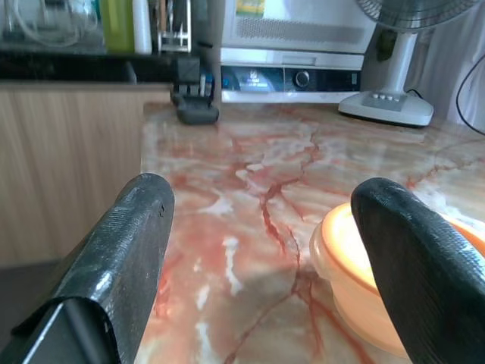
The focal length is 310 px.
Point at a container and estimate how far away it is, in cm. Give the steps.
Position in the image: (341, 242)
Edge pixels: (325, 218), (373, 344)
Size in the image = sqrt((373 - 325)^2 + (344 - 218)^2) = 135 px
Real size ≈ 8.6 cm
Depth = focal length * real size / size in the image = 310 * 8.6 / 135 = 19.7 cm
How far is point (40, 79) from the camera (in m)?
0.85
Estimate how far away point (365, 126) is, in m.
0.72
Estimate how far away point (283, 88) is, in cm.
96.7
